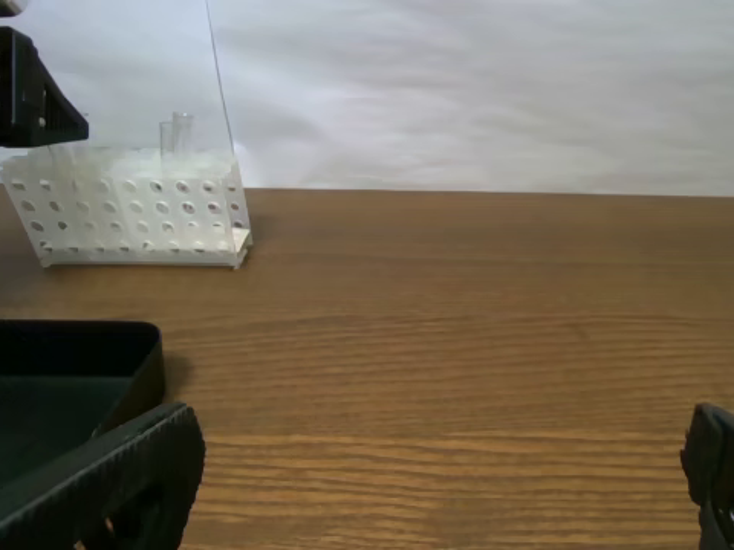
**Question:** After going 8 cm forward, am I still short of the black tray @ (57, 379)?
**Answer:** Yep.

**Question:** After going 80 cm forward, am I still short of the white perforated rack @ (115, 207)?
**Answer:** Nope.

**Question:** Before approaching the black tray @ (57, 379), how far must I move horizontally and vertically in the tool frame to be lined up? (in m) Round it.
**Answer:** Left: 0.26 m, then down: 0.14 m.

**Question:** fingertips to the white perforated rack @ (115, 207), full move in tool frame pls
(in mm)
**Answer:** Left: 287 mm, then down: 74 mm, then forward: 329 mm.

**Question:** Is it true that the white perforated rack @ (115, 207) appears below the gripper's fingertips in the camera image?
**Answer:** Nope.

